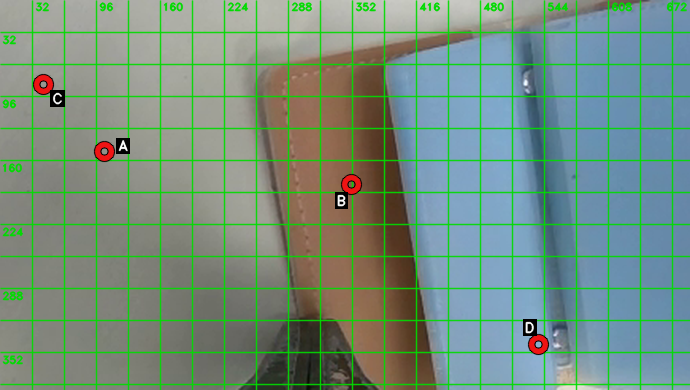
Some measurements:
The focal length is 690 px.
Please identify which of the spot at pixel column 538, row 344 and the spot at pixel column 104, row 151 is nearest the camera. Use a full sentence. Comparing the spot at pixel column 538, row 344 and the spot at pixel column 104, row 151, the smaller distance from the camera belongs to the spot at pixel column 104, row 151.
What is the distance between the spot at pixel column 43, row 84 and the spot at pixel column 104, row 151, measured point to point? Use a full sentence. The distance of the spot at pixel column 43, row 84 from the spot at pixel column 104, row 151 is about 0.6 in.
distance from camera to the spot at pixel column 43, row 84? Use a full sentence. The camera is separated from the spot at pixel column 43, row 84 by 4.7 in.
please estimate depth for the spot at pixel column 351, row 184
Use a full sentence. Measured from the camera, the spot at pixel column 351, row 184 is 5.9 in away.
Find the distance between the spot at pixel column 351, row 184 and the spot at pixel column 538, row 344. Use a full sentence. Measured in 3D, the distance from the spot at pixel column 351, row 184 to the spot at pixel column 538, row 344 is 2.5 in.
